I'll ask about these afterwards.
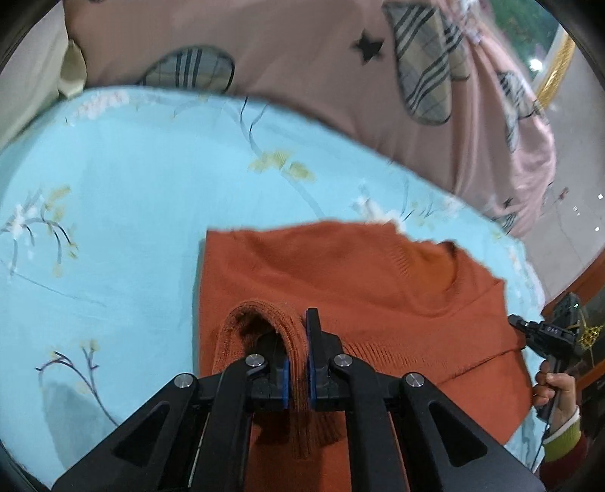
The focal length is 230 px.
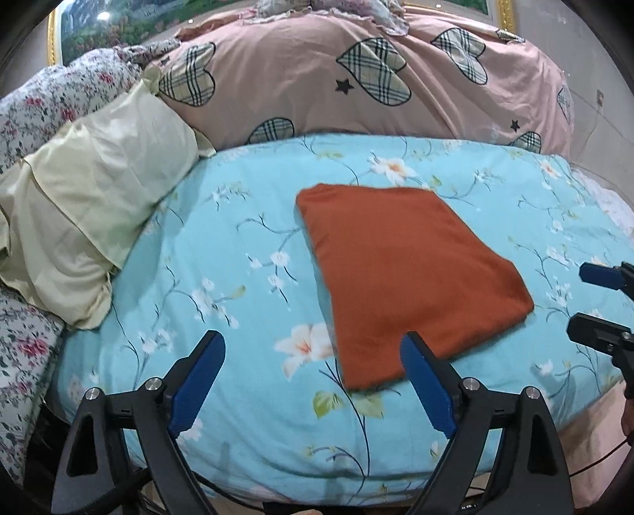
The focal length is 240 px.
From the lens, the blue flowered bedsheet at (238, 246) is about 0.369 metres away.
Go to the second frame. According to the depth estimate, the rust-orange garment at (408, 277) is 0.254 metres from the camera.
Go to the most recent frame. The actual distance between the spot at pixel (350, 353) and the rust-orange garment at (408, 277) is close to 0.105 metres.
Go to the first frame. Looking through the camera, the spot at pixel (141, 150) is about 0.152 metres away.
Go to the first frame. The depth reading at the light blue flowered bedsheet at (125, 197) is 0.131 metres.
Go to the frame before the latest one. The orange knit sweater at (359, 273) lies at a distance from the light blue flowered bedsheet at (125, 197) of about 0.191 metres.
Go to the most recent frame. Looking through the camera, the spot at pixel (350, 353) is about 0.218 metres away.
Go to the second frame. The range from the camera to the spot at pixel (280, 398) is 0.207 metres.
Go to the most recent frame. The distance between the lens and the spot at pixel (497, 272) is 0.240 metres.
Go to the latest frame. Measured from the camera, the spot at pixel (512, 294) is 0.220 metres away.
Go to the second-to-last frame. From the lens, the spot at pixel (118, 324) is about 0.099 metres away.
